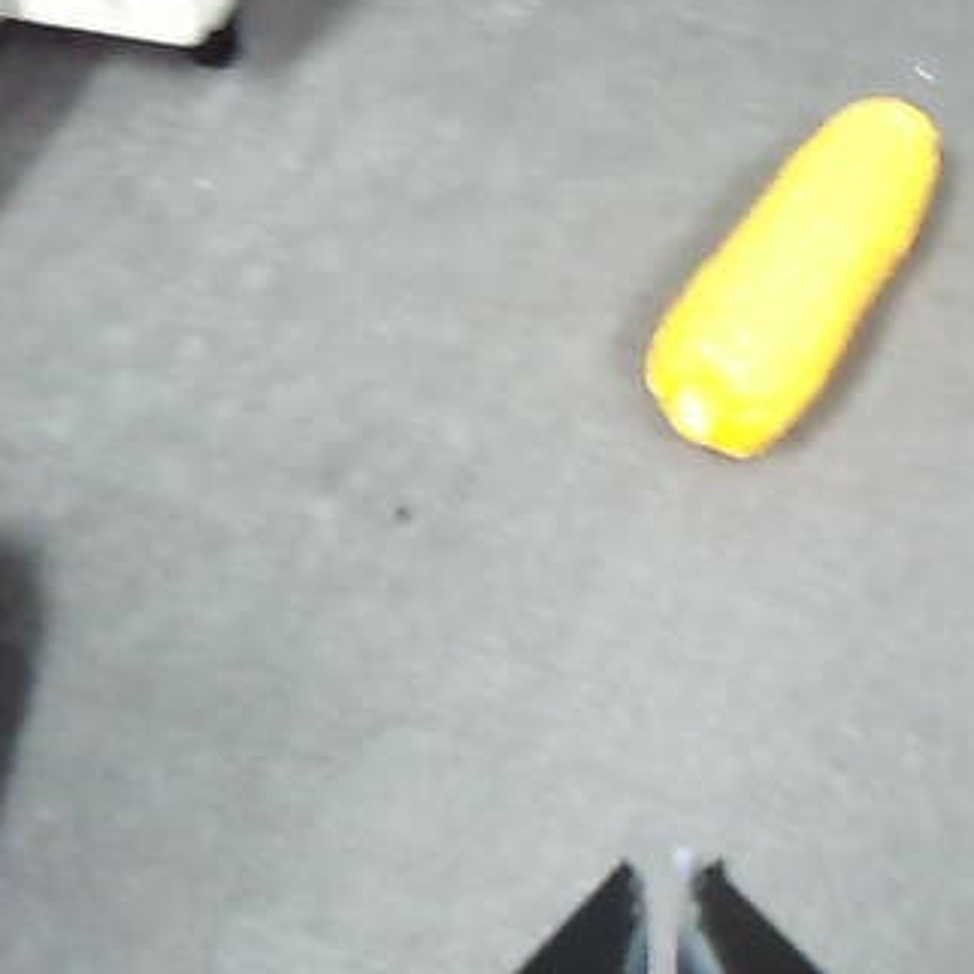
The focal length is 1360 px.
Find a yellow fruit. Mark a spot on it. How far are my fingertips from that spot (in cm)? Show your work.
Where the fingertips would meet: at (676, 894), depth ~ 13.4 cm
Yellow fruit: at (751, 340), depth ~ 35.5 cm
Forward = object depth - fingertip depth = 35.5 - 13.4 = 22.1 cm
Right of the fingertips ~ 1.9 cm
Down from the fingertips ~ -10.2 cm
Total distance = sqrt(forward**2 + right**2 + down**2) = sqrt(22.1**2 + 1.9**2 + (-10.2)**2) = 24.4 cm
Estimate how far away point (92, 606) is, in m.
0.370
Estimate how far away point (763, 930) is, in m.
0.110
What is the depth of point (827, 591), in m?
0.365
